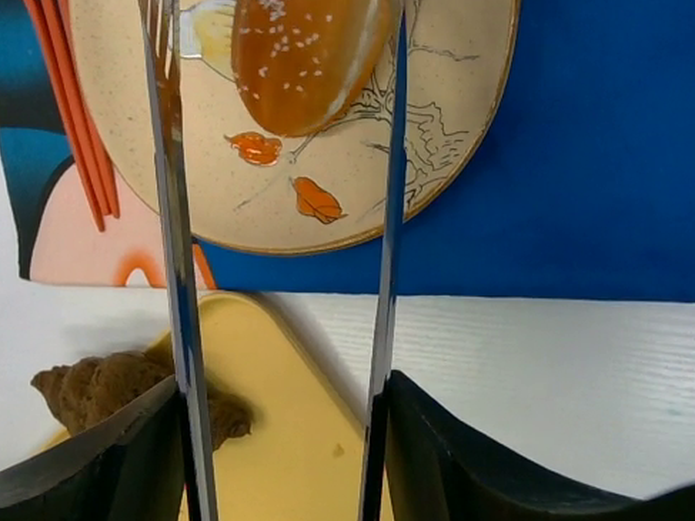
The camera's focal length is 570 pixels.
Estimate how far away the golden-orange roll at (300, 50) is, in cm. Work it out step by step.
Physical size ≈ 5.3 cm
Edge pixels: (231, 50), (381, 50)
Size in the image = 381 - 231 = 150 px
Distance = focal length * physical size / size in the image = 570 * 5.3 / 150 = 20.1 cm
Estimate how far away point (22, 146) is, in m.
0.320
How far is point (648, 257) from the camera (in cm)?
19.8
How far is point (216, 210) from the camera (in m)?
0.258
